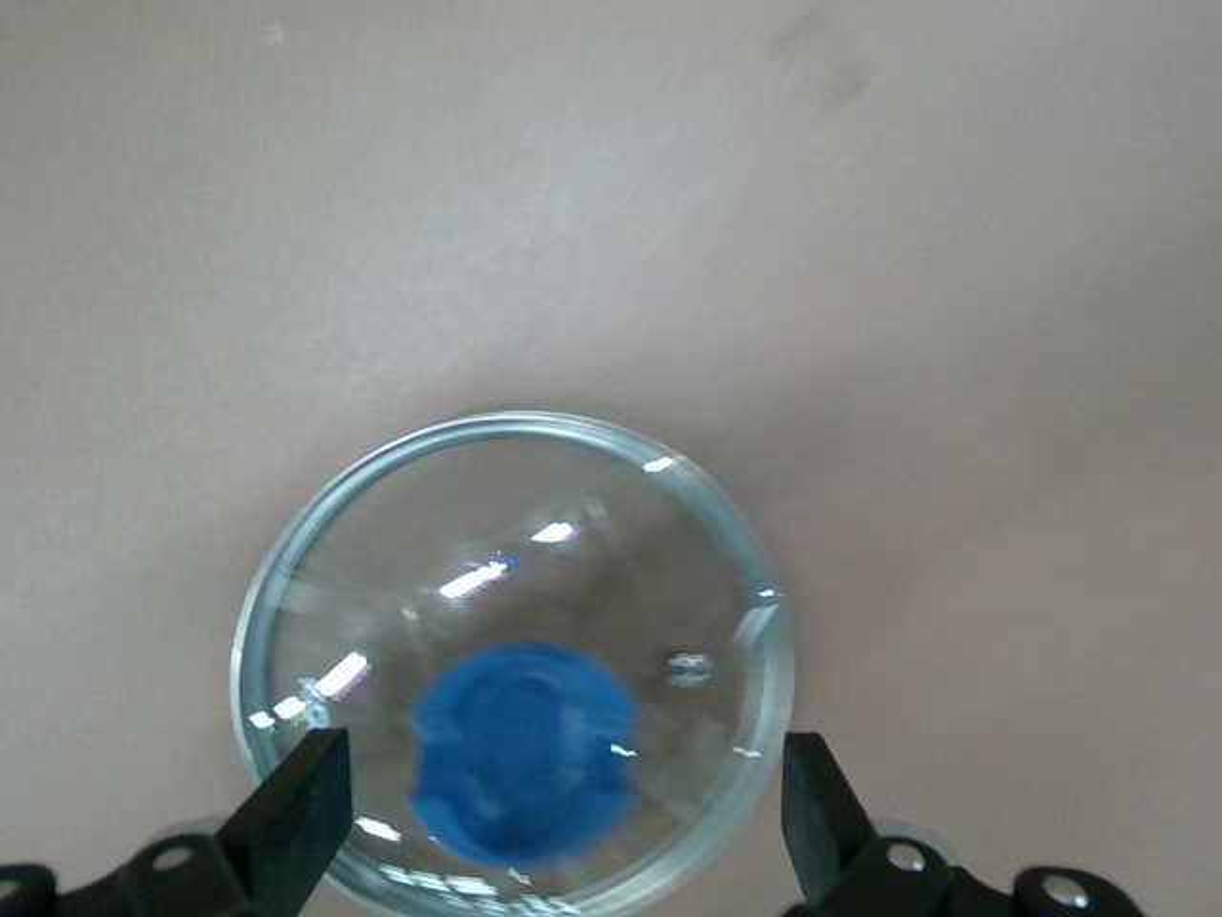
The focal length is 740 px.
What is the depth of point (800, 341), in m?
0.24
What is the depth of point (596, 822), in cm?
19.1
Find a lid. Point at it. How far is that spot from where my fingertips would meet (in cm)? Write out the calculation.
Where the fingertips would meet: at (570, 746), depth ~ 16.4 cm
Lid: at (531, 612), depth ~ 23.5 cm
Ahead = object depth - fingertip depth = 23.5 - 16.4 = 7.1 cm
Right of the fingertips ~ -1.7 cm
Down from the fingertips ~ -1.6 cm
Distance = sqrt(ahead**2 + right**2 + down**2) = sqrt(7.1**2 + (-1.7)**2 + (-1.6)**2) = 7.5 cm
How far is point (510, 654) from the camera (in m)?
0.19
